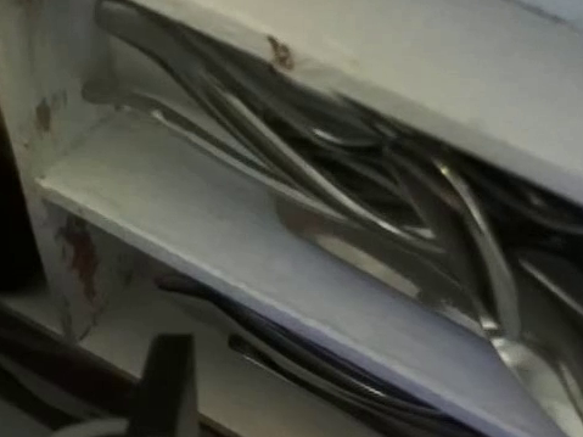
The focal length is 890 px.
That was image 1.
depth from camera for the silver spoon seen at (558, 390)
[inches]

Depth: 7.9 inches.

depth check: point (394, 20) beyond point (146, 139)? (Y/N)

N.

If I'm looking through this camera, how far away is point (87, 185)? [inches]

Point (87, 185) sits about 9.4 inches away.

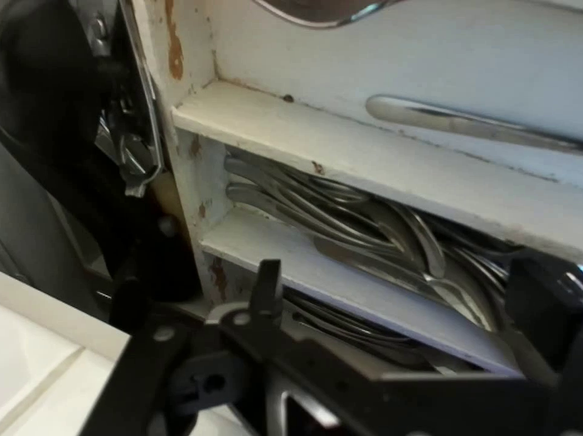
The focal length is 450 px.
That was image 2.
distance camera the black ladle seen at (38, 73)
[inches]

The black ladle seen at (38, 73) sits about 7.0 inches away.

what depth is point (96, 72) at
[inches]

7.6 inches, roughly.

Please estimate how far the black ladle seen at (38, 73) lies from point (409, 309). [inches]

Looks like 7.7 inches.

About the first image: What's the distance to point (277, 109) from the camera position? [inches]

About 8.4 inches.

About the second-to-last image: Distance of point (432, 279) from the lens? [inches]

That's 8.3 inches.

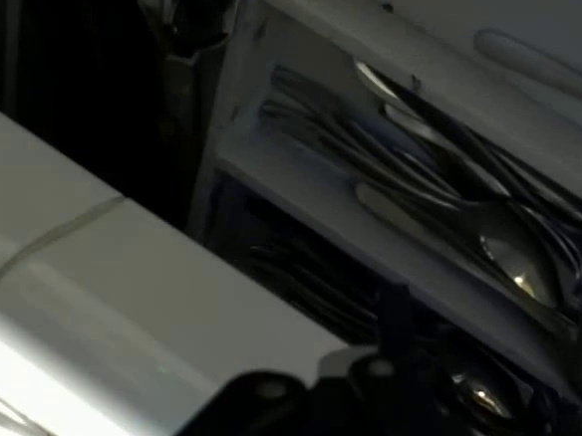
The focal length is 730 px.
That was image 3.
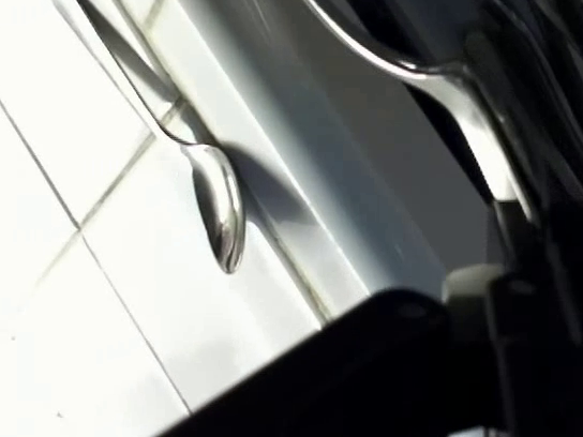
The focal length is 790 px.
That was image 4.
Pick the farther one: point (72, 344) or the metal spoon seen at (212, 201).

Looks like point (72, 344).

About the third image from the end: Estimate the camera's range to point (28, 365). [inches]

Estimated at 6.2 inches.

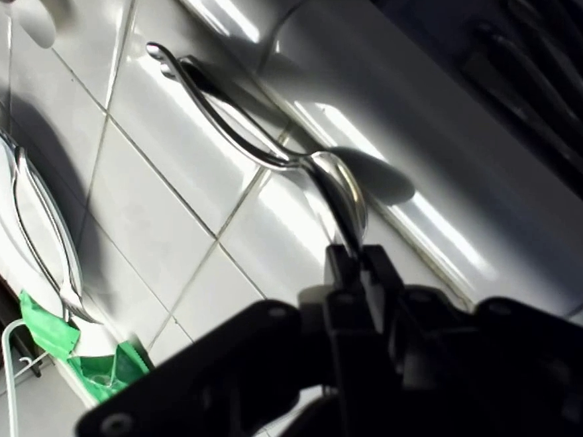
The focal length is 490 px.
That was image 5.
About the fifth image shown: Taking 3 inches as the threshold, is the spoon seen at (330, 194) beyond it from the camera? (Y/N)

Y.

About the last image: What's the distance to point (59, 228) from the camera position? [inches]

I'd estimate 15.1 inches.

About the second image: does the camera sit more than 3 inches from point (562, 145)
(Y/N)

Y.

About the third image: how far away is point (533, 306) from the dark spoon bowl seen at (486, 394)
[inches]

Looks like 2.2 inches.

